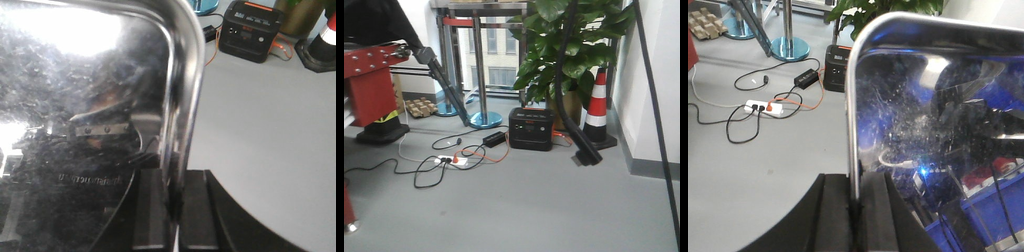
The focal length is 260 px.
Q1. Give me the range from the camera to the silver tray near x=935, y=131. Report lengths in feet. Digits only.
A1. 0.6

Q2. Please estimate how far pixel x=781, y=67 lies from the silver tray near x=935, y=131. Report lengths in feet. Digits only.
A2. 6.0

Q3. What's the as-the-crow-flies distance from pixel x=817, y=142 to pixel x=769, y=60, in feet? Digits only.
A3. 2.7

Q4. What distance separates pixel x=897, y=36 from the camera, in feet? Digits only.
A4. 0.5

Q5. Tell me the distance from the camera to pixel x=698, y=132. Report lengths in feet. Digits only.
A5. 4.8

Q6. Is pixel x=781, y=67 more remote from the camera than pixel x=817, y=142? Answer yes or no.
A6. Yes.

Q7. For this image, is pixel x=769, y=60 less than 3 ft away from the camera? Answer yes or no.
A7. No.

